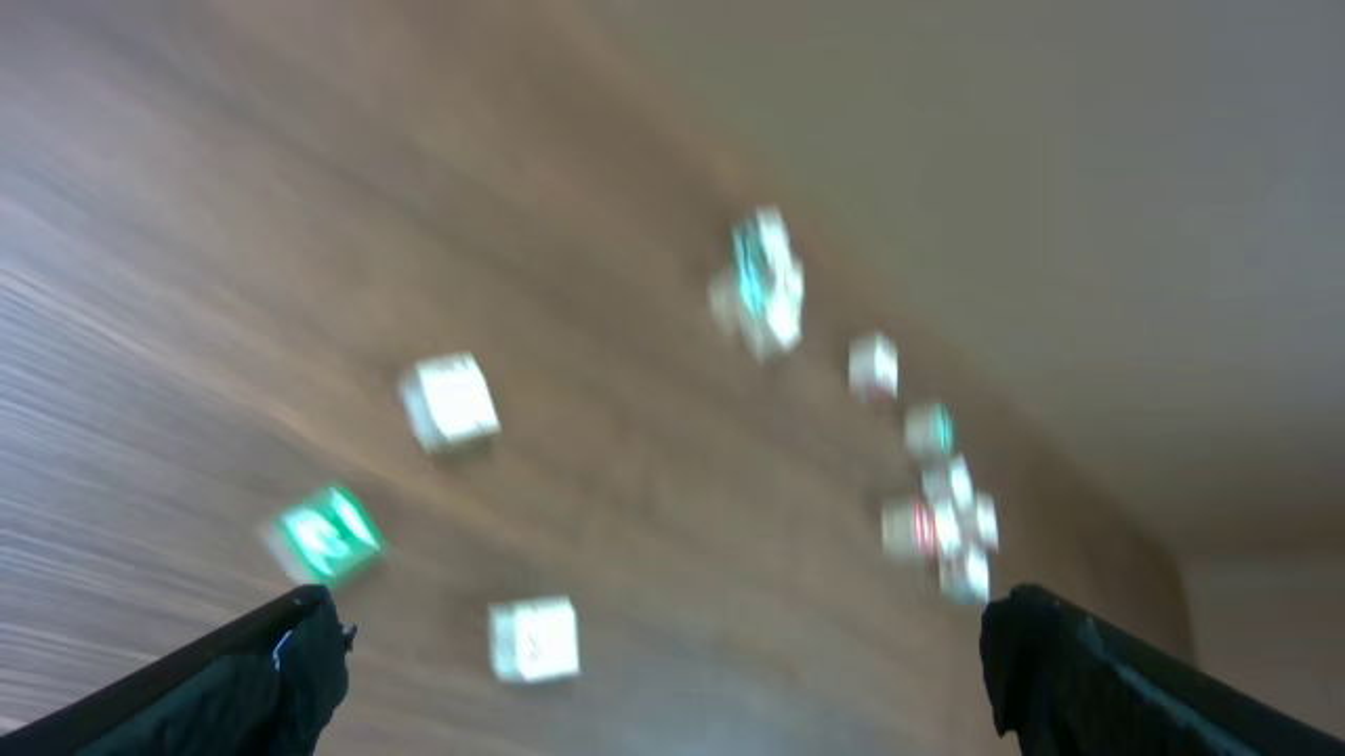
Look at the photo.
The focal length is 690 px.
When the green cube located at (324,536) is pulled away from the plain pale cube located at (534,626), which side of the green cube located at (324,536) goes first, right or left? Left.
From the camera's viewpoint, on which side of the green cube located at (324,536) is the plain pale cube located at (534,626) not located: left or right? Left.
